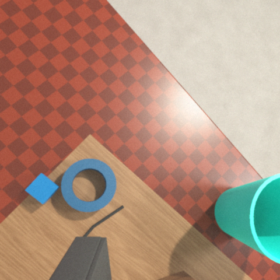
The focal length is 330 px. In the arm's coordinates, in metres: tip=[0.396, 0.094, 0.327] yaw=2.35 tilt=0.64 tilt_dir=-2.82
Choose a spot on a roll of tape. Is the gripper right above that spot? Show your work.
Roll of tape: pixel (89, 166)
Where the gripper would land if it went straight down: (122, 212)
Offset right in the image ≈ -0.035 m
Offset up in the image ≈ 0.046 m
Image right, in the arm's axes = (cos(yaw), sin(yaw)) = (cos(2.35), sin(2.35)) = (-0.703, 0.711)
Image up, in the arm's axes = (-sin(yaw), cos(yaw)) = (-0.711, -0.703)
Move = offset right * image right + offset up * image up = -0.035 * (-0.703, 0.711) + 0.046 * (-0.711, -0.703) = (-0.008, -0.057) m
Target = tip + move = (0.396, 0.094) + (-0.008, -0.057) = (0.388, 0.037) m
Length of the move = sqrt((-0.008)^2 + (-0.057)^2) = 0.058 m
Lined up (within 0.02 m)? 0.058 >= 0.02, so no
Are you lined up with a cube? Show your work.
Cube: pixel (42, 188)
Where the gripper would land if it went straight down: (122, 212)
Offset right in the image ≈ -0.075 m
Offset up in the image ≈ 0.024 m
Image right, in the arm's axes = (cos(yaw), sin(yaw)) = (cos(2.35), sin(2.35)) = (-0.703, 0.711)
Image up, in the arm's axes = (-sin(yaw), cos(yaw)) = (-0.711, -0.703)
Move = offset right * image right + offset up * image up = -0.075 * (-0.703, 0.711) + 0.024 * (-0.711, -0.703) = (0.036, -0.070) m
Target = tip + move = (0.396, 0.094) + (0.036, -0.070) = (0.432, 0.024) m
Length of the move = sqrt(0.036^2 + (-0.070)^2) = 0.079 m
Lined up (within 0.02 m)? 0.079 >= 0.02, so no
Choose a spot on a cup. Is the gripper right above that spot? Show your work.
Cup: pixel (276, 217)
Where the gripper would land if it went straight down: (122, 212)
Offset right in the image ≈ 0.156 m
Offset up in the image ≈ -0.005 m
Image right, in the arm's axes = (cos(yaw), sin(yaw)) = (cos(2.35), sin(2.35)) = (-0.703, 0.711)
Image up, in the arm's axes = (-sin(yaw), cos(yaw)) = (-0.711, -0.703)
Move = offset right * image right + offset up * image up = 0.156 * (-0.703, 0.711) + (-0.005) * (-0.711, -0.703) = (-0.106, 0.114) m
Target = tip + move = (0.396, 0.094) + (-0.106, 0.114) = (0.290, 0.208) m
Length of the move = sqrt((-0.106)^2 + 0.114^2) = 0.156 m
Lined up (within 0.02 m)? 0.156 >= 0.02, so no
